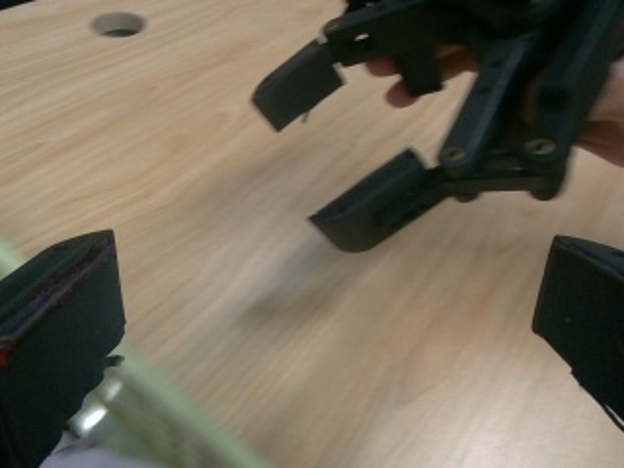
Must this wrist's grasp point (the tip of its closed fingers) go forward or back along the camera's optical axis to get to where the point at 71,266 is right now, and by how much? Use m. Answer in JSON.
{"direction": "back", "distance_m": 0.044}

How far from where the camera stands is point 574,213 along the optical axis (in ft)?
1.07

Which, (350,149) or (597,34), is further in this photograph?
(350,149)

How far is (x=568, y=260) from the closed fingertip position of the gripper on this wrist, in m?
0.06

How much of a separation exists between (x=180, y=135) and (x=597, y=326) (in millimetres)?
293

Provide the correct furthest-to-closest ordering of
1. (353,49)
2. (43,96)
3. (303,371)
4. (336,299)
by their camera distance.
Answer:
(43,96) > (336,299) > (303,371) > (353,49)

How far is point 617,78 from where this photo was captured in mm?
149

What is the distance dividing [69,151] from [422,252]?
25.1cm

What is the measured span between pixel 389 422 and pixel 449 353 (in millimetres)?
54

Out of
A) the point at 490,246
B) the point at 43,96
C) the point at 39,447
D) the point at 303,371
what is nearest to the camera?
the point at 39,447

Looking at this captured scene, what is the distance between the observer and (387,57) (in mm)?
199

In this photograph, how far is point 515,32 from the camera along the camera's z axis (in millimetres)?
138

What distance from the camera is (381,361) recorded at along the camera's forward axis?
226mm

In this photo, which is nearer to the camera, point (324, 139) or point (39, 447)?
point (39, 447)

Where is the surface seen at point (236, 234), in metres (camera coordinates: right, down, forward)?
(-0.047, 0.001, 0.263)

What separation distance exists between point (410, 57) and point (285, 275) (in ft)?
0.44

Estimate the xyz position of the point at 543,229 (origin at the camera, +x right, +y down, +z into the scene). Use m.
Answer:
(0.165, -0.003, 0.311)

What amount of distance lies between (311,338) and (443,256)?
0.11 m

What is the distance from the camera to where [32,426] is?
0.06 meters

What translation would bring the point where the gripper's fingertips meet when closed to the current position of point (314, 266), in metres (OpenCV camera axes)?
(-0.002, 0.012, 0.144)

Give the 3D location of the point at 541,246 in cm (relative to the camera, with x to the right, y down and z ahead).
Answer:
(15.7, 0.9, 29.9)

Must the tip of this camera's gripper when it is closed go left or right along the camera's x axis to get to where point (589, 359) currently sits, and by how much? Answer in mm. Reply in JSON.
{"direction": "right", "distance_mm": 47}

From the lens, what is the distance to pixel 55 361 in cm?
6.3

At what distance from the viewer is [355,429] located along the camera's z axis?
201 mm

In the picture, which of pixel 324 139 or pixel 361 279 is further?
pixel 324 139

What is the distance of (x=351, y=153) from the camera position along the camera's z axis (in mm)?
331

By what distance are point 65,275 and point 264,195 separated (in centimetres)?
22.2
